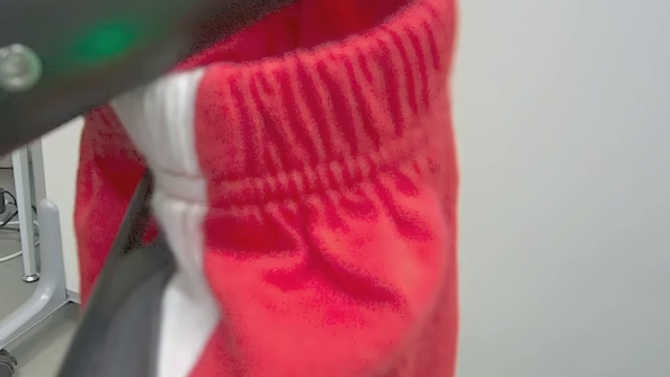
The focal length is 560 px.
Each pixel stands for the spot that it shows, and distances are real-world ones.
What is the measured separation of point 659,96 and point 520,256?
201mm

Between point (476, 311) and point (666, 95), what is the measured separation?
0.289 metres

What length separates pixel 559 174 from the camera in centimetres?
61.4

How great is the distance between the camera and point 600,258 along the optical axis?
0.634 metres

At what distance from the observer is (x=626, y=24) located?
1.809 ft

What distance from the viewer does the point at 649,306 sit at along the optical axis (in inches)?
25.20

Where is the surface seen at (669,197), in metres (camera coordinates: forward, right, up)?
(0.598, 0.303, -0.007)

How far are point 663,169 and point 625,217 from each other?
57 mm

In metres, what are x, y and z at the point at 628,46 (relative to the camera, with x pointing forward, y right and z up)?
(0.558, 0.257, 0.129)

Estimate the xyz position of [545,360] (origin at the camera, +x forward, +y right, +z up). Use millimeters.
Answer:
(690, 223, -188)

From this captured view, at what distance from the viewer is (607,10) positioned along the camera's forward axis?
551mm

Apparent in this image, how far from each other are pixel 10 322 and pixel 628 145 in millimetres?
838

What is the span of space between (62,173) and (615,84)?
71.4 cm

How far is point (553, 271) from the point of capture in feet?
2.141

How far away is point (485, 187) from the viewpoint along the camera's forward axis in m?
0.637

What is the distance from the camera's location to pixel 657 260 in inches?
24.46

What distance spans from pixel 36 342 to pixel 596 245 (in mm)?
817

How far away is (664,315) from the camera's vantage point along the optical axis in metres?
0.640
